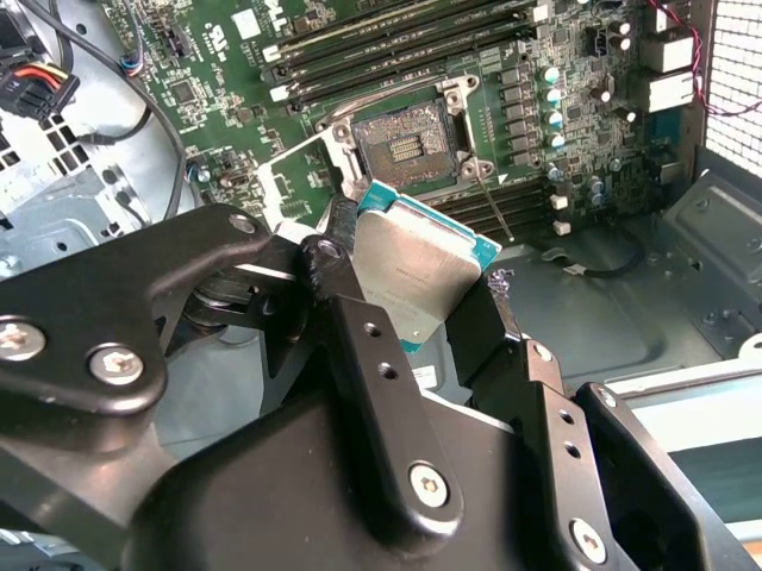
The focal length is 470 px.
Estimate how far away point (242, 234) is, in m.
0.10
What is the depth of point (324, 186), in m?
0.32
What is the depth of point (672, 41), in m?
0.24
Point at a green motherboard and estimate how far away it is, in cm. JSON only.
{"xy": [469, 104], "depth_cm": 28.6}
